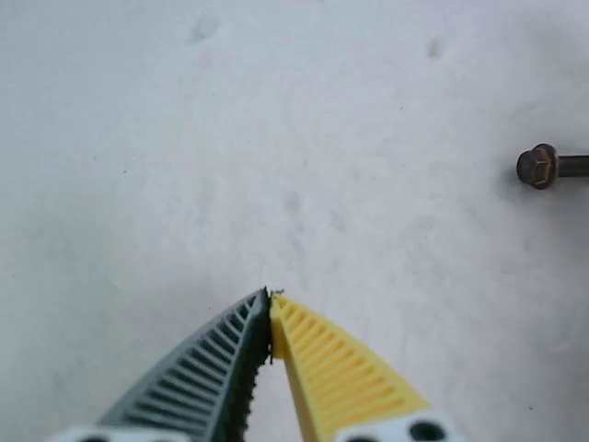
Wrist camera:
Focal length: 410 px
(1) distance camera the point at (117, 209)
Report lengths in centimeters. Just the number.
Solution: 20.3
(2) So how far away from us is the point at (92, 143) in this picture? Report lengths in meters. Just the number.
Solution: 0.222
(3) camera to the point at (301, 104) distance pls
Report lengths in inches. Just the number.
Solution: 8.7
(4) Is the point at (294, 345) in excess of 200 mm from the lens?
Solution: Nope
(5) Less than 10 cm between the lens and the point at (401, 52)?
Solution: Nope
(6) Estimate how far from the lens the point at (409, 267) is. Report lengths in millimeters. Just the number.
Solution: 183
